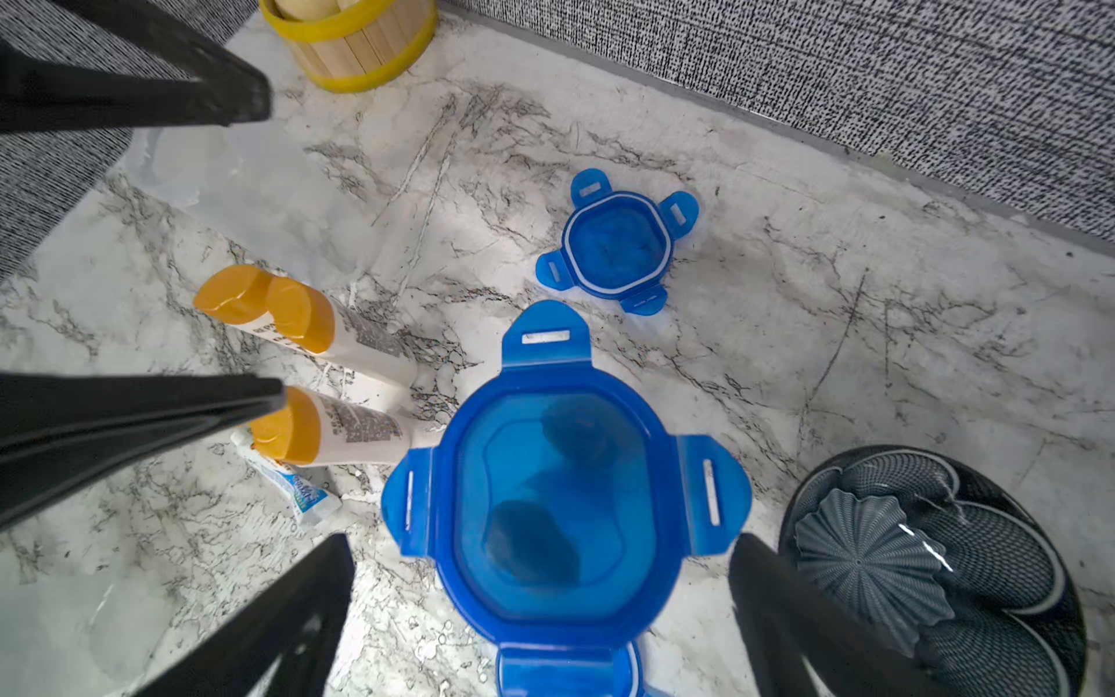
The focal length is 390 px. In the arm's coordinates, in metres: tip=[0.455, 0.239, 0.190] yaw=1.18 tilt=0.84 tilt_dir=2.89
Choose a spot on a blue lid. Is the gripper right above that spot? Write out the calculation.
Blue lid: at (561, 501)
Where the gripper would land: (562, 544)
Error right in the picture ~ 0.000 m
Error up in the picture ~ 0.013 m
Picture right, in the arm's axes = (cos(yaw), sin(yaw)) = (cos(1.18), sin(1.18)) = (0.381, 0.925)
Picture up, in the arm's axes = (-sin(yaw), cos(yaw)) = (-0.925, 0.381)
Move = error right * picture right + error up * picture up = 0.000 * (0.381, 0.925) + 0.013 * (-0.925, 0.381) = (-0.012, 0.005) m
Target = tip + move = (0.455, 0.239) + (-0.012, 0.005) = (0.443, 0.244) m
Length of the move = sqrt((-0.012)**2 + 0.005**2) = 0.013 m
Lined up (within 0.02 m)? 0.013 < 0.02, so yes
